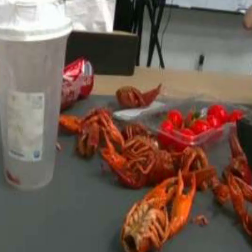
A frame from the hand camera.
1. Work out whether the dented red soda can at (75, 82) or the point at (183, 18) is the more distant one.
The point at (183, 18) is further.
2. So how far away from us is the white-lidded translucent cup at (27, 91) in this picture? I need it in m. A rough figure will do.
About 0.29 meters from the camera.
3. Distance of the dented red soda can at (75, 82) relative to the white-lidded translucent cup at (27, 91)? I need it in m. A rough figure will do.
It's about 0.25 meters.
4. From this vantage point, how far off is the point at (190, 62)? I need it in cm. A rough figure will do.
Its depth is about 313 centimeters.
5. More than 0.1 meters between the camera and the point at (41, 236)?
Yes
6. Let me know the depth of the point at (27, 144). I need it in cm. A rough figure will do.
It's 31 centimeters away.
